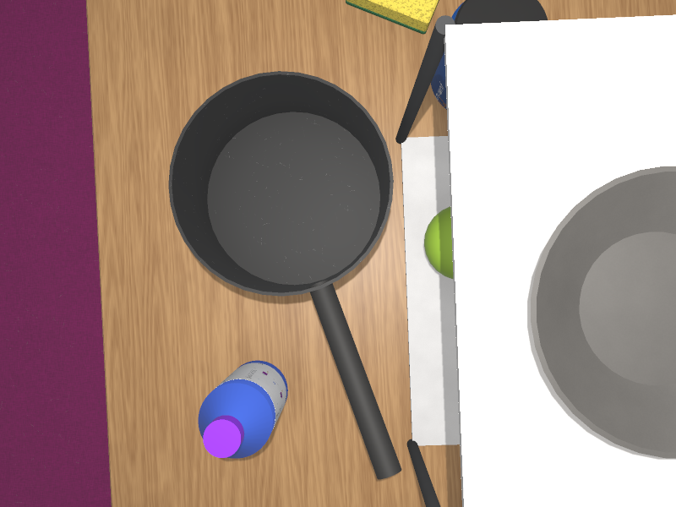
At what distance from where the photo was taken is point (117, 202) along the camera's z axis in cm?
61.6

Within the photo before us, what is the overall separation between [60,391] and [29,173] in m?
0.580

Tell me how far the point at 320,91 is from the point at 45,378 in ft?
4.268

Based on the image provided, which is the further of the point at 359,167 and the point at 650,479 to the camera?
the point at 359,167

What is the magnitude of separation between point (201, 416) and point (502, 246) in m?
0.306

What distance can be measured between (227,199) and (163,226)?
7.7 cm

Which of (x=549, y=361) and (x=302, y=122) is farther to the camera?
(x=302, y=122)

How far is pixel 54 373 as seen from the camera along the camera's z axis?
1471 millimetres

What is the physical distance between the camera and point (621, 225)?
30.8cm

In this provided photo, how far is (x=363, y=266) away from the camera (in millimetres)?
608

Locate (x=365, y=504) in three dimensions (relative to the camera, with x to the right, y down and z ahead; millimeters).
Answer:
(30, 270, 602)

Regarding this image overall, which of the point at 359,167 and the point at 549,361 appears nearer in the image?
the point at 549,361

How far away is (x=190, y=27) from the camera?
0.618 meters

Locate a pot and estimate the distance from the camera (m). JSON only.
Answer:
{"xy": [289, 206], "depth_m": 0.607}

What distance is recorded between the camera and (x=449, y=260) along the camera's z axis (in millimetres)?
538

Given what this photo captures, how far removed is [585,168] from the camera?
317 mm

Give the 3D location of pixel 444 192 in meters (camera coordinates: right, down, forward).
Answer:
(0.115, -0.066, 0.602)

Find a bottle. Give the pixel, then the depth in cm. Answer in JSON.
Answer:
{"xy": [242, 410], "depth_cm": 46.8}

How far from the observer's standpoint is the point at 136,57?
61.9 centimetres
